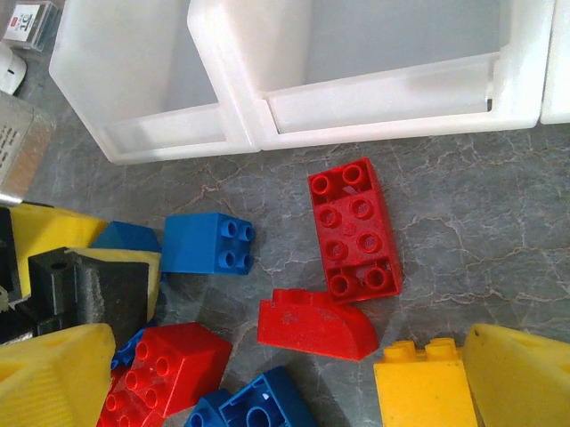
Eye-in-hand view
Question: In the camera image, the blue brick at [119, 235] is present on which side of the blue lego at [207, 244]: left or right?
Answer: left

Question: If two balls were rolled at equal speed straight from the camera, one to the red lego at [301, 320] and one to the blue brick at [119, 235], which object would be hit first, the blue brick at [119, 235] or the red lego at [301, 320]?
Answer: the red lego

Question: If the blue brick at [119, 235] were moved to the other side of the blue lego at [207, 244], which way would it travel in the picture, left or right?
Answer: right

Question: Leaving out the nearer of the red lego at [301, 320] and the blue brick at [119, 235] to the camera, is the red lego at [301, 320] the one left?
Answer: no

